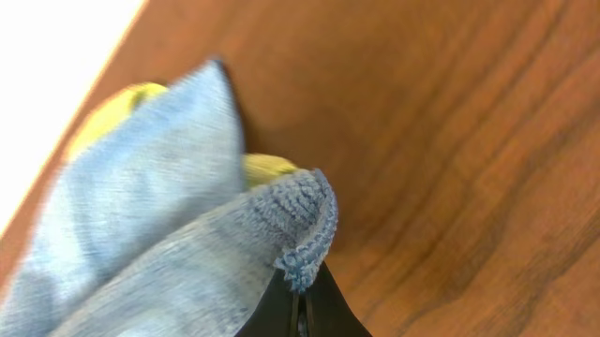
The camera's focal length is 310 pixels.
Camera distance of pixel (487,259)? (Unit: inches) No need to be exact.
5 inches or so.
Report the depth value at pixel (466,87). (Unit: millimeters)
The camera is 130 millimeters from pixel (466,87).
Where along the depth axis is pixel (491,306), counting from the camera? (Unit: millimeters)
Around 112 millimeters.
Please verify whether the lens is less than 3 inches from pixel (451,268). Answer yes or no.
no
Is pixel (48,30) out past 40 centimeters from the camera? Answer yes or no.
no
